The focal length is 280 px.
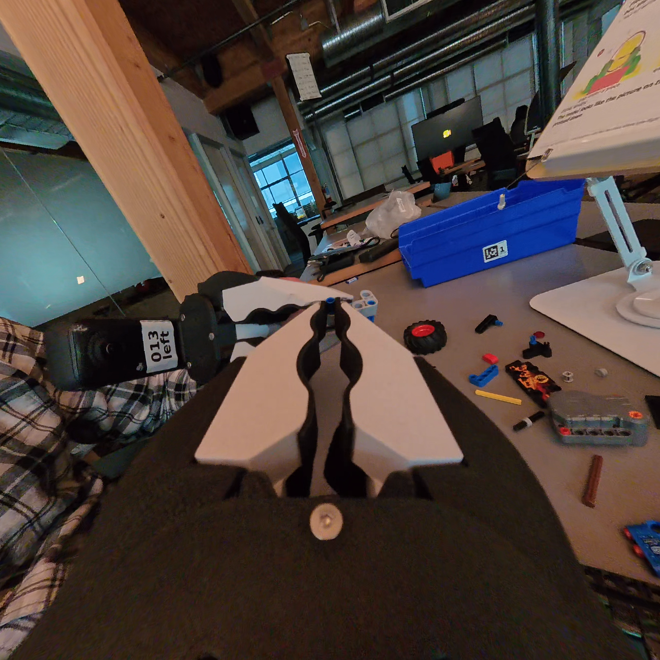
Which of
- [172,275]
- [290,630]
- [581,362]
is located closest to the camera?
[290,630]

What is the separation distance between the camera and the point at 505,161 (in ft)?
7.233

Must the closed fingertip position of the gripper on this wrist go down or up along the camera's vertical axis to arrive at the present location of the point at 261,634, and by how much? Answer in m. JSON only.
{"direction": "down", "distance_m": 0.057}

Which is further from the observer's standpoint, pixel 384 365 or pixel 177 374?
pixel 177 374

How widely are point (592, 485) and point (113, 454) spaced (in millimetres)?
675

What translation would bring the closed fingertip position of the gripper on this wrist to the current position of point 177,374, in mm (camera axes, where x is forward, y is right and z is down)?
(267, -231, 83)

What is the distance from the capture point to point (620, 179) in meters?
1.940

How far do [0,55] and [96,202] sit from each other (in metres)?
1.034

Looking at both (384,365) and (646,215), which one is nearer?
(384,365)

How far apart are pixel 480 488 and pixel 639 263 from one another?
0.434m

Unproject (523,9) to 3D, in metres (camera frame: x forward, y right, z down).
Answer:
(4.357, 3.048, -5.039)

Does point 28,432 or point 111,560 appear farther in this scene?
point 28,432

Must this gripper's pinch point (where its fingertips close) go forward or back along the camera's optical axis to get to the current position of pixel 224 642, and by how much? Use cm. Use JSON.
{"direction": "back", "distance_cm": 11.5}

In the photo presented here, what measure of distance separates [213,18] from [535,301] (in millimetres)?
5175

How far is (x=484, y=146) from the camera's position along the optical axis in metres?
2.301

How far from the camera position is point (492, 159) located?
2.320 meters

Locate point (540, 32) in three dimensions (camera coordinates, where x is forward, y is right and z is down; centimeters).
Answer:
(76.1, 57.8, -81.8)

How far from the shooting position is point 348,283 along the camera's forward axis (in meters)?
0.782

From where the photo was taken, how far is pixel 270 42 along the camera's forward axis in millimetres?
4084

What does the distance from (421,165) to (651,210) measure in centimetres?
437.8

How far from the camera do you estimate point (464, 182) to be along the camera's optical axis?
4.079m

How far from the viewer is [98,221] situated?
8.777 ft

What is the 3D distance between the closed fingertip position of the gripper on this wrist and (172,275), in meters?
0.737

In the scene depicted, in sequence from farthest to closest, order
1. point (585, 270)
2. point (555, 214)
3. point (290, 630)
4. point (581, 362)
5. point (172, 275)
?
1. point (172, 275)
2. point (555, 214)
3. point (585, 270)
4. point (581, 362)
5. point (290, 630)

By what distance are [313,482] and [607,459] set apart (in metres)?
0.225

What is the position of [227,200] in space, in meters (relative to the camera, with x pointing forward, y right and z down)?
(4.126, -1.529, -1.923)

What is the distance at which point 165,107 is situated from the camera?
68.6cm
